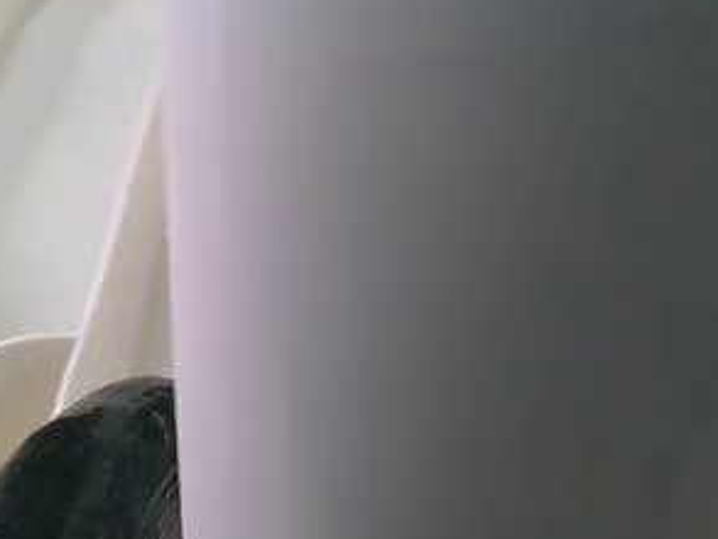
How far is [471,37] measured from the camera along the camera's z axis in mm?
46

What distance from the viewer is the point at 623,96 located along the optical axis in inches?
1.77

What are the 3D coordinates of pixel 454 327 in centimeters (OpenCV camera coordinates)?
(0.5, 0.3, 5.2)

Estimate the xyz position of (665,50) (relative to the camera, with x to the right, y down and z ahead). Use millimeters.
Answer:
(13, -10, 44)

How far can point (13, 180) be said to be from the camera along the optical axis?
25.5cm

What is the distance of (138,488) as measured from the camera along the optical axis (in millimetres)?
68

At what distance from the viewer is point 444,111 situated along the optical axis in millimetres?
47

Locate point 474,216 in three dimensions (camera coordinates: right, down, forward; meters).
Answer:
(0.006, -0.003, 0.049)

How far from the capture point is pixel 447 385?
0.174 feet

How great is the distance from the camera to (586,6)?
4.4 centimetres

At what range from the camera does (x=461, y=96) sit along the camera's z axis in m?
0.047

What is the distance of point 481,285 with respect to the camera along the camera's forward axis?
5.0 cm
